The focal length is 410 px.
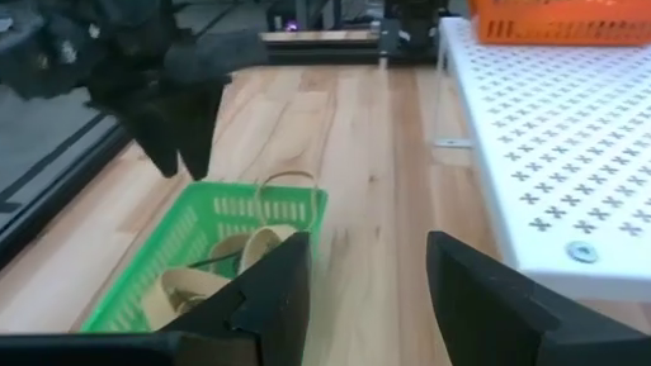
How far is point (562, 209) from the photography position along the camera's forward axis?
0.16 m

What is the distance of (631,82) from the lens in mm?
249

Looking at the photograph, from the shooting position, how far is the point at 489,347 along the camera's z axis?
2.84 inches

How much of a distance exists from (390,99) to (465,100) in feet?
1.04

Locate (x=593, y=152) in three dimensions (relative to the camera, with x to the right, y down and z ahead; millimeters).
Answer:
(127, -14, 190)

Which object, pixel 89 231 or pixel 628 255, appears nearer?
pixel 628 255

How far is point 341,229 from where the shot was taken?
0.36m

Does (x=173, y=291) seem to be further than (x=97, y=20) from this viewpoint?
Yes

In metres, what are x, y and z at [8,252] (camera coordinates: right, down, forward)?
(-0.268, 0.059, 0.351)

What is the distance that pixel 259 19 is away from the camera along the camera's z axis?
391.2 cm

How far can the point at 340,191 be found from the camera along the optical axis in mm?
403

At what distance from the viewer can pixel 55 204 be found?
15.76 inches

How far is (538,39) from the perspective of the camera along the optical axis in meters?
0.30

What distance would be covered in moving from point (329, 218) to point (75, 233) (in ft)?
0.76

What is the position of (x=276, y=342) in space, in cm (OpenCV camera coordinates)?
(-0.8, 2.6, 6.7)

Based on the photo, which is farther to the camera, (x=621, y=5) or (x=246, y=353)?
(x=621, y=5)

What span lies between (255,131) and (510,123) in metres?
0.35

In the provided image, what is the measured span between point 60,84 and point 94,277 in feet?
0.57

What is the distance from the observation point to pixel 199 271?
28.8 centimetres

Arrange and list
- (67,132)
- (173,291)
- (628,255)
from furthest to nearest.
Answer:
(67,132) > (173,291) > (628,255)

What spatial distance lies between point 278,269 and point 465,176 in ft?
1.18

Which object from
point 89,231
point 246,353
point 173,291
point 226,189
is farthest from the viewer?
point 89,231

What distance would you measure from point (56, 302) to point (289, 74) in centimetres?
46.2
